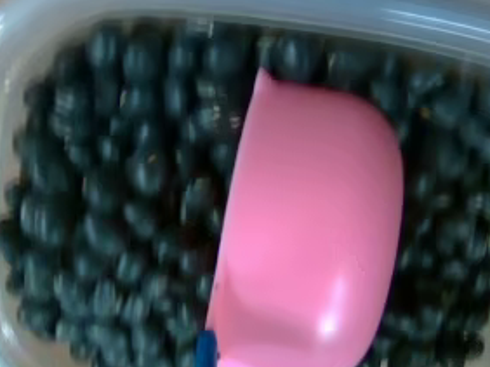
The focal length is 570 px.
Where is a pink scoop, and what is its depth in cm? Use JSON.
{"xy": [315, 192], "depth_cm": 12.2}
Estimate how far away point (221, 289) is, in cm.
12.7
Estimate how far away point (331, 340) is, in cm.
12.9
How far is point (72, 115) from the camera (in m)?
0.122
